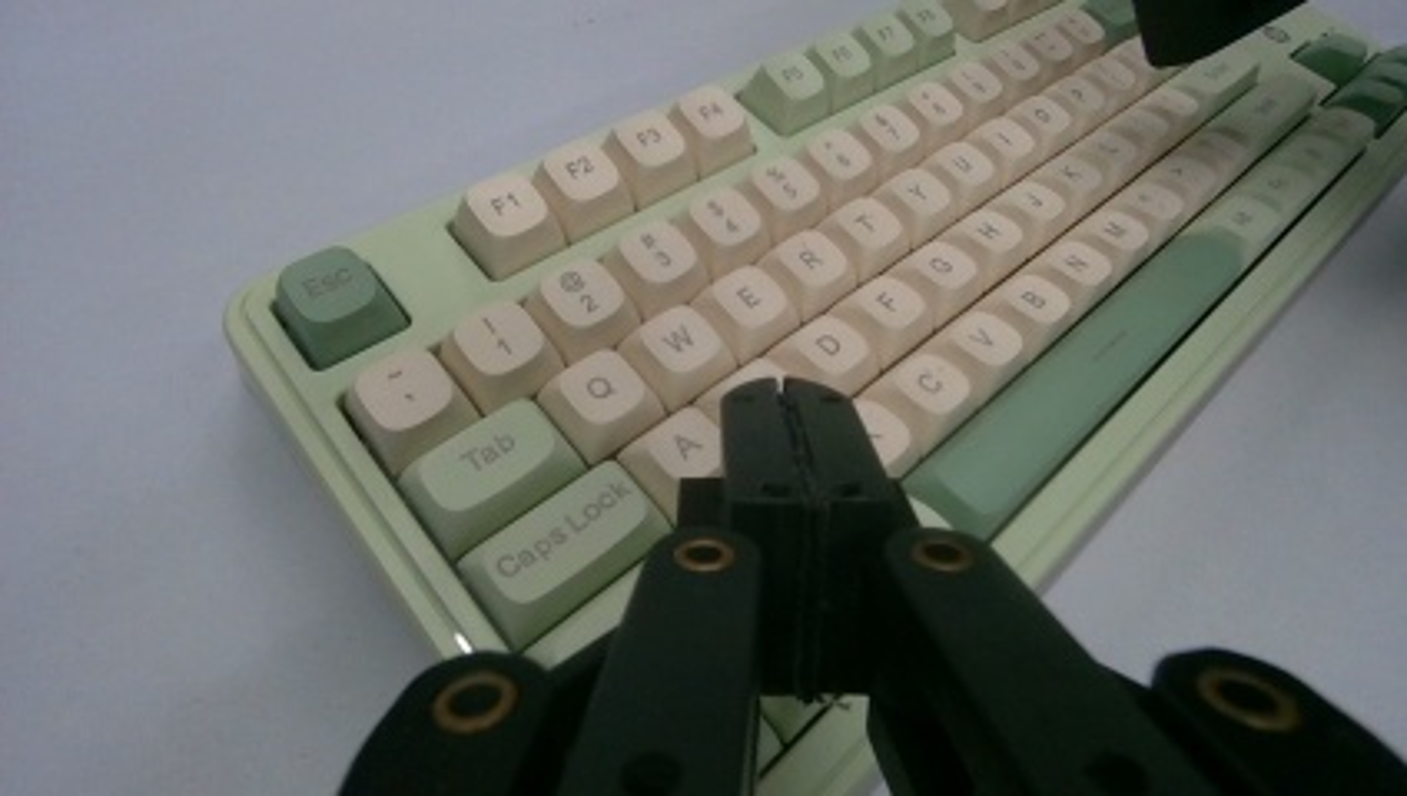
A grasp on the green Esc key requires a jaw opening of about 0.7 in.
